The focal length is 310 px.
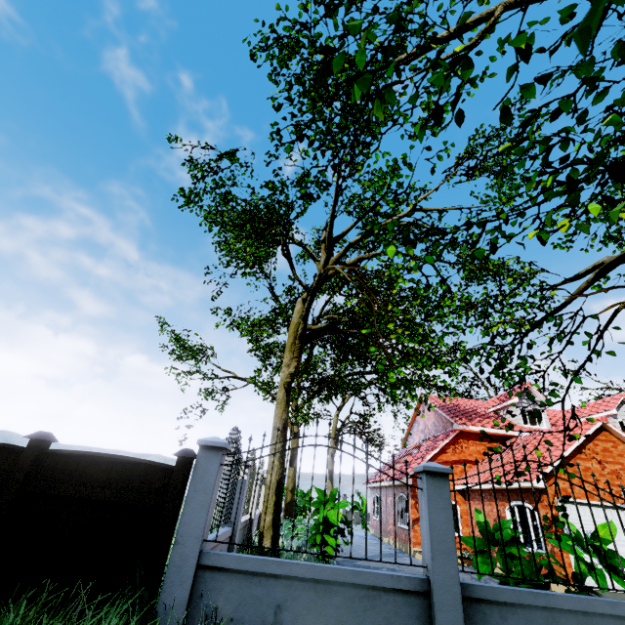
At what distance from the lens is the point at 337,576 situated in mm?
3984

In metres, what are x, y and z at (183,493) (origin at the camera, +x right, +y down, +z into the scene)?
(-1.81, 2.54, 4.38)

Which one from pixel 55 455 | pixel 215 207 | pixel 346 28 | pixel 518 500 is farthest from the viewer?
pixel 518 500

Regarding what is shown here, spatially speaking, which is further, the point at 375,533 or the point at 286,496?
the point at 375,533

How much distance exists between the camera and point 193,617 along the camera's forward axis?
3734 mm

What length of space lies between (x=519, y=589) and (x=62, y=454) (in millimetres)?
6489

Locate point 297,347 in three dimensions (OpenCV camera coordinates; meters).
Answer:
(-0.52, 1.20, 10.81)

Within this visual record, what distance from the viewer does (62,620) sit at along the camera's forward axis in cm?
366

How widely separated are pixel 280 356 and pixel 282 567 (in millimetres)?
20187

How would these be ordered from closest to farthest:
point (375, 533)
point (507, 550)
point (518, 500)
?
1. point (507, 550)
2. point (518, 500)
3. point (375, 533)

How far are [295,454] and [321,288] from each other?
33.2 feet

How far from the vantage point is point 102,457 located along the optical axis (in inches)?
178

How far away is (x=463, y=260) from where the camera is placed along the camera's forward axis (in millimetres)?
2037

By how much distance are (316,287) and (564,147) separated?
27.4 feet

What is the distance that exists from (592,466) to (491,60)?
14.3m

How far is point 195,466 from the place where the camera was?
448cm

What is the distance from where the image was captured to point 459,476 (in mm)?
17031

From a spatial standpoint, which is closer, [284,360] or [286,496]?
[284,360]

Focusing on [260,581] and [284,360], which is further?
[284,360]

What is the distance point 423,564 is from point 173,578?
3.25 metres

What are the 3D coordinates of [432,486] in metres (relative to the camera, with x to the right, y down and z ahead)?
(1.71, 2.49, 4.46)

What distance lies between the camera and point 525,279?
4.48 meters

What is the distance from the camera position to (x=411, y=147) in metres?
5.52
